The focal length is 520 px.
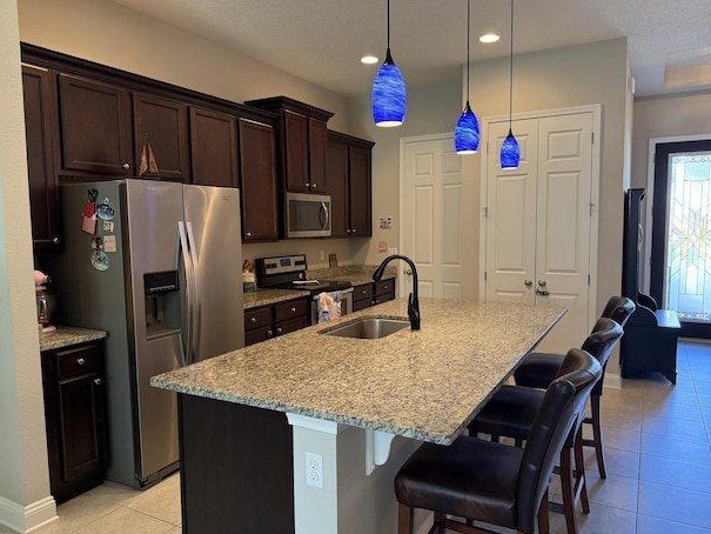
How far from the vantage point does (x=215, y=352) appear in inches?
128

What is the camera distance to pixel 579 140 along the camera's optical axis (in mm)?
4439

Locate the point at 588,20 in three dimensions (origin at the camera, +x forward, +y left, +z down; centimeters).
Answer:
(386, -173, -183)

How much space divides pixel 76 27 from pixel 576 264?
416 cm

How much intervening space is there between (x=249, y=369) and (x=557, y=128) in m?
3.76

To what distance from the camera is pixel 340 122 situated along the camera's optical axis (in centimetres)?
596

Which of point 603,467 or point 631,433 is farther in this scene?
point 631,433

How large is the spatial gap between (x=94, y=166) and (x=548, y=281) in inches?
146

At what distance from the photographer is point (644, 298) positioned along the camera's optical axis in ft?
17.0

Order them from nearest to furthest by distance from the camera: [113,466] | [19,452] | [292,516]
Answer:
[292,516]
[19,452]
[113,466]

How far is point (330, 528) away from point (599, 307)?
12.0 feet

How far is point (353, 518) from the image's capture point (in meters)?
1.67

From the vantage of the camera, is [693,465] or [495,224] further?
[495,224]

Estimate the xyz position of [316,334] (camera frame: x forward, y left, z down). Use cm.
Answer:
(250, 19, 33)

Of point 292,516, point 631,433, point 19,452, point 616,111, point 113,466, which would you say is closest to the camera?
point 292,516

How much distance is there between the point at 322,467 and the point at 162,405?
1.68m

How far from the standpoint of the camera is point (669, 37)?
13.8ft

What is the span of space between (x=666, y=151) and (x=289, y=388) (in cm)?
611

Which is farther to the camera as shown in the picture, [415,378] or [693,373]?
[693,373]

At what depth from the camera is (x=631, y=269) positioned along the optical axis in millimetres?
4573

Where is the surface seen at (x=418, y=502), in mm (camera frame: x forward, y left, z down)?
(1646, -203, 754)

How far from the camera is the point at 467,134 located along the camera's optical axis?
290 centimetres

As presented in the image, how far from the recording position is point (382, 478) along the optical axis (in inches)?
75.9
